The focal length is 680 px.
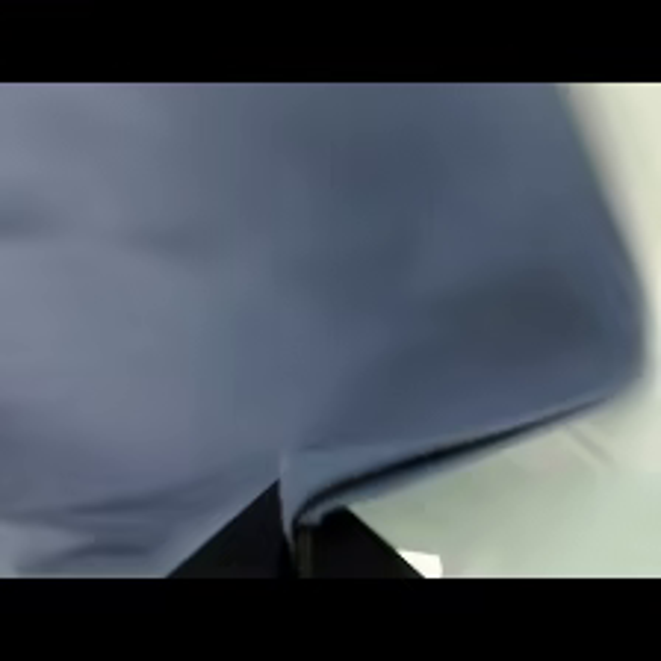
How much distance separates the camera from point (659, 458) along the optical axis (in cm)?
20.6

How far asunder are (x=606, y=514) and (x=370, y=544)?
11.4 cm

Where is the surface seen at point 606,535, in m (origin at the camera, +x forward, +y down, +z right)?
(0.224, 0.056, 0.105)

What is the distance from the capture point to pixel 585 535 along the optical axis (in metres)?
0.228

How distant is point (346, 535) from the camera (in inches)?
5.93

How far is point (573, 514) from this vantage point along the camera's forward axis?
0.748ft

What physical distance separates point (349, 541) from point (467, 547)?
12.2cm

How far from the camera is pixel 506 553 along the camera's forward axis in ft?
0.810

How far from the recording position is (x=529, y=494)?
0.234 meters

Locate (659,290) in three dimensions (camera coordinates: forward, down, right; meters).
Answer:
(0.190, -0.021, 0.104)

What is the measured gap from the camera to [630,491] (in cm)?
21.5

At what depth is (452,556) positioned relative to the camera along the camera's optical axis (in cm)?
25.8

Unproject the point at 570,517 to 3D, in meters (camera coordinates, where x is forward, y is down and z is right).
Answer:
(0.229, 0.051, 0.096)

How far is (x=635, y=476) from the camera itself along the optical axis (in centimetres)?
21.2
